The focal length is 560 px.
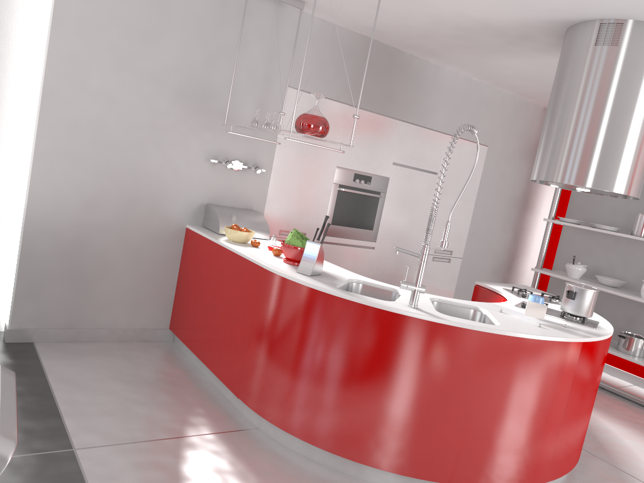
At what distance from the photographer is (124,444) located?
8.64ft

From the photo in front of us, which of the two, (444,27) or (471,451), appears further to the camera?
(444,27)

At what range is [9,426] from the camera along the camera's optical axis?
1.05 meters

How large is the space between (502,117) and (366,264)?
2146mm

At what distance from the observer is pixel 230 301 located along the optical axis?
3.37m

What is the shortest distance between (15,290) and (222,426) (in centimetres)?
164

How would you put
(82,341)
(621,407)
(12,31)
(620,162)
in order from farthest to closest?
(621,407) → (82,341) → (12,31) → (620,162)

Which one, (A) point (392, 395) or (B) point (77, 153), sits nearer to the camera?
(A) point (392, 395)

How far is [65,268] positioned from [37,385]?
86 centimetres

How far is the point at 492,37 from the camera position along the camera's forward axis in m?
3.93

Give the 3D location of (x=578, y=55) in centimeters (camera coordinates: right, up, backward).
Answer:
(151, 109, -328)

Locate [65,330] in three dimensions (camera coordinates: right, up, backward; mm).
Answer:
(-1710, -592, -3711)

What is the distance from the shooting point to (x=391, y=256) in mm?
5228

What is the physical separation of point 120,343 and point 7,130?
157 centimetres

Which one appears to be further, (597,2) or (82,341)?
(82,341)

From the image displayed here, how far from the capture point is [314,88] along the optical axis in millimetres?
4399

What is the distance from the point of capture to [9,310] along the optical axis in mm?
3708

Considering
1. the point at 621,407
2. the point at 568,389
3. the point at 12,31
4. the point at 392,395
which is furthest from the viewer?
the point at 621,407

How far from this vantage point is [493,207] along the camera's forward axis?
589cm

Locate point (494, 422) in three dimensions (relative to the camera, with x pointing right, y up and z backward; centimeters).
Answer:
(83, -87, -267)

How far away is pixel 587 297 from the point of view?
319 centimetres

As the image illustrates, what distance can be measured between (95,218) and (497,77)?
12.0 ft

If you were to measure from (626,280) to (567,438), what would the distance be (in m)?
3.05
